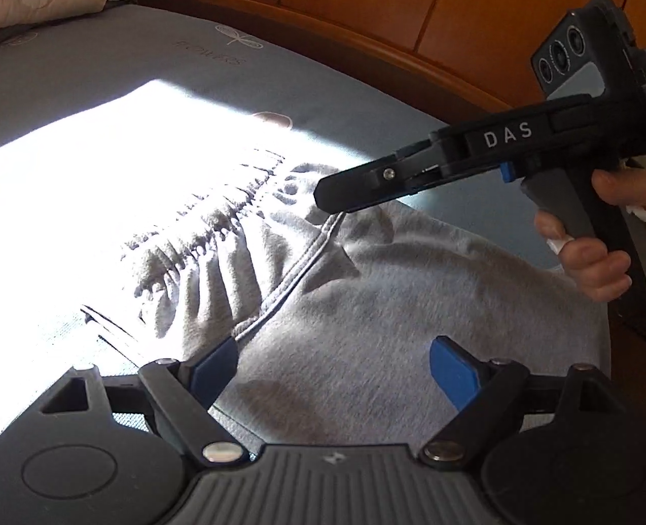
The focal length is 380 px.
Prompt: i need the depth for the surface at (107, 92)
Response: 13.8 inches.

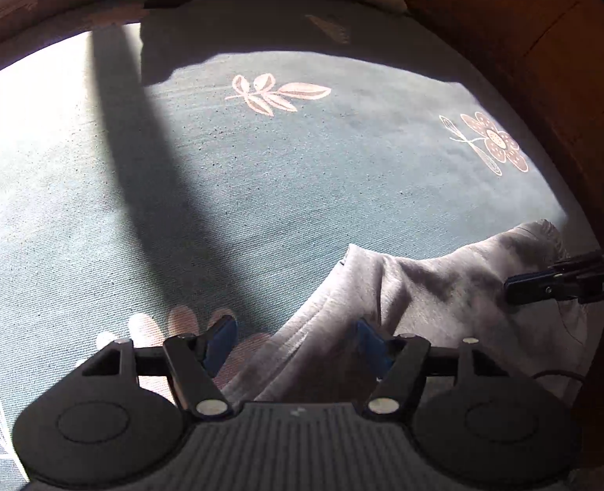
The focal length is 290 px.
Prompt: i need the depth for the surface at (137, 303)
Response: 6.4 inches.

